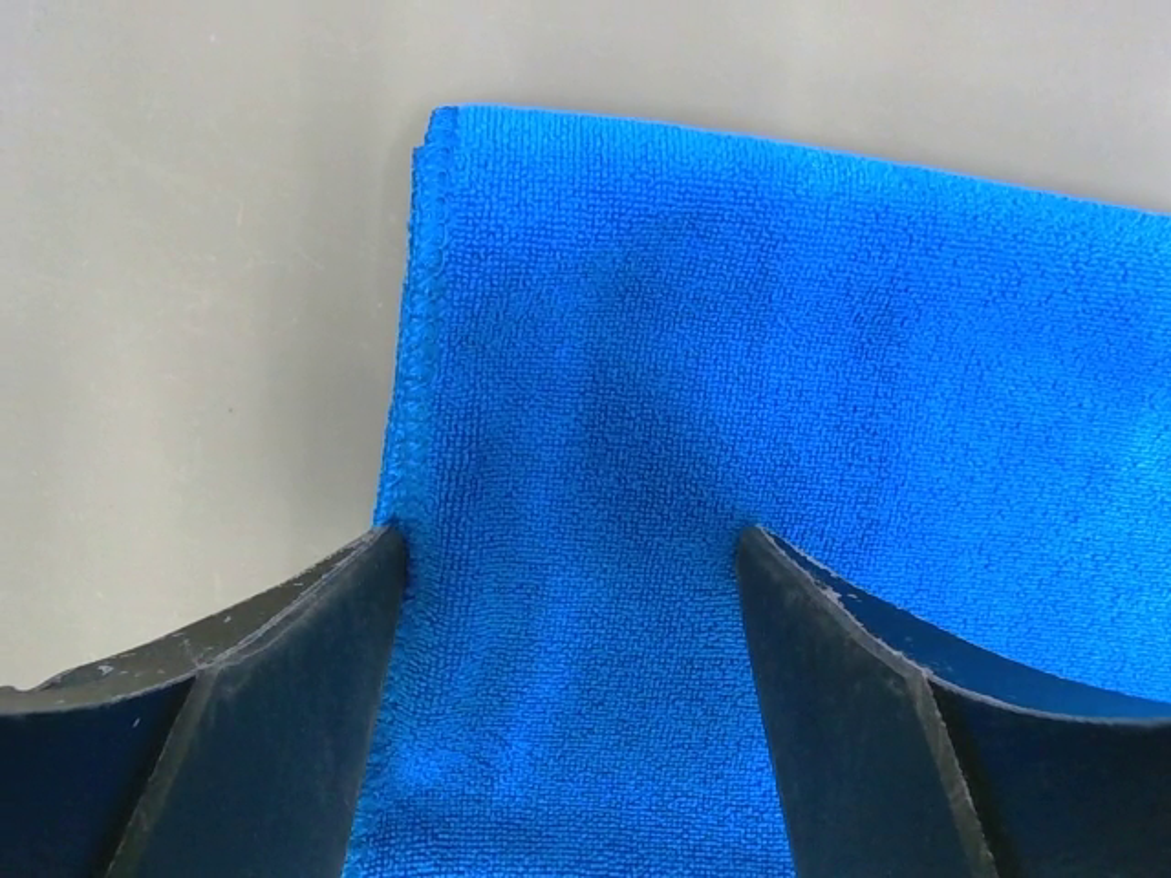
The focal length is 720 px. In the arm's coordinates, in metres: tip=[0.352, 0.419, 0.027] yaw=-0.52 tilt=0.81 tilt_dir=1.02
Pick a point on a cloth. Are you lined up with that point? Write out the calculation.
Cloth: at (569, 535)
Spot straight below the gripper: (567, 542)
Offset right in the image ≈ 0.000 m
Offset up in the image ≈ 0.004 m
Image right, in the arm's axes = (cos(yaw), sin(yaw)) = (cos(-0.52), sin(-0.52)) = (0.868, -0.497)
Image up, in the arm's axes = (-sin(yaw), cos(yaw)) = (0.497, 0.868)
Move = offset right × image right + offset up × image up = 0.000 × (0.868, -0.497) + 0.004 × (0.497, 0.868) = (0.002, 0.003) m
Target = tip + move = (0.352, 0.419) + (0.002, 0.003) = (0.354, 0.422) m
Distance to move = √(0.002² + 0.003²) = 0.004 m
Lined up (within 0.02 m)? 0.004 < 0.02, so yes
